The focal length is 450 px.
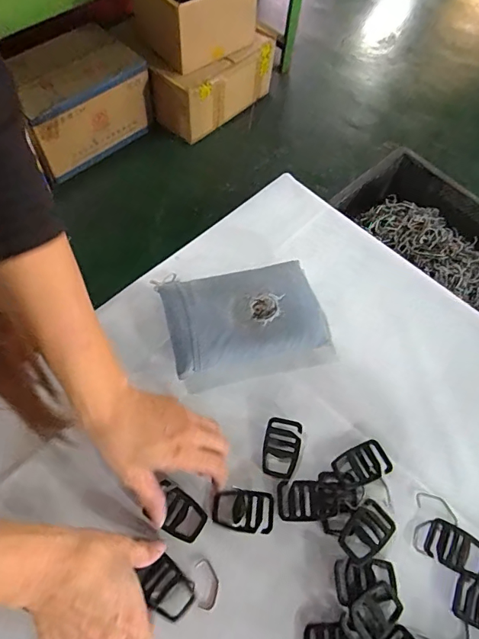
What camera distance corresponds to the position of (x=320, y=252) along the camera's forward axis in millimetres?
560

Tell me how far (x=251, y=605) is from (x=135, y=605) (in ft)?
0.36

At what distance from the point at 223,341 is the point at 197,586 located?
0.22 metres

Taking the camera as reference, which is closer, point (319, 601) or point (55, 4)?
point (319, 601)

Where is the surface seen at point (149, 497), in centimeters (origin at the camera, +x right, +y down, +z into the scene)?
(-7.6, 14.9, 37.3)

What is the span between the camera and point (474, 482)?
43.0 centimetres

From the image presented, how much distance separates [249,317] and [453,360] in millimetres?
230

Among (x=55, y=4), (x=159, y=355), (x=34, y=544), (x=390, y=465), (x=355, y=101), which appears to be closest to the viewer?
(x=34, y=544)

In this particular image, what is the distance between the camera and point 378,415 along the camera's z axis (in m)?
0.46

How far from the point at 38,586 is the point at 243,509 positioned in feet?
0.59

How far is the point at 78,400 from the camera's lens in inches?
13.21

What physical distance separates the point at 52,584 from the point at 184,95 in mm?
1355

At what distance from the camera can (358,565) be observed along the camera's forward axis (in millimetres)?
387

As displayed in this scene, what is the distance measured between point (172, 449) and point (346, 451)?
0.585ft

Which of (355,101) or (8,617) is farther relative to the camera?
(355,101)

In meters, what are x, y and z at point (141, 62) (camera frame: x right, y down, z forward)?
(-0.290, -0.760, 1.319)

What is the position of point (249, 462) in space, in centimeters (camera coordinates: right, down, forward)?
(0.9, 13.8, 42.8)

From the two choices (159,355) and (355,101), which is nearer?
(159,355)

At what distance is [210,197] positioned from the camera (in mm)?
1467

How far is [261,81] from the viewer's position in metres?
1.57

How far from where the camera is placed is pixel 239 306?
47.6cm

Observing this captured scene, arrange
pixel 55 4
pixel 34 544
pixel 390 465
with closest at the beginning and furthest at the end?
pixel 34 544, pixel 390 465, pixel 55 4

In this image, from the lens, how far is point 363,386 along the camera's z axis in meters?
0.48
